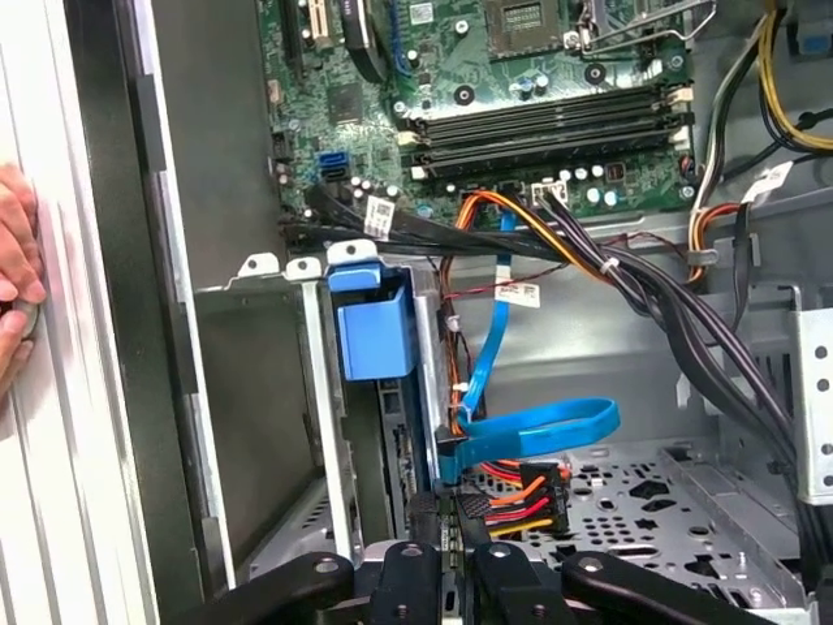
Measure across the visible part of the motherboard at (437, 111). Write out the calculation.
Real span ≈ 24.4 cm
Endpoints: (270, 111), (690, 111)
Span in pixels = 690 - 270 = 420 px
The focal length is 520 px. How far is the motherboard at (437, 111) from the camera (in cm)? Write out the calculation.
Depth = focal length × real span / span in pixels = 520 × 24.4 / 420 = 30.2 cm
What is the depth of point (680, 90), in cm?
27.2
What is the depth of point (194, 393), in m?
0.179
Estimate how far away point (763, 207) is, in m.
0.219
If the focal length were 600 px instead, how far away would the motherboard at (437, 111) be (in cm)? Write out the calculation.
Depth = focal length × real span / span in pixels = 600 × 24.4 / 420 = 34.9 cm
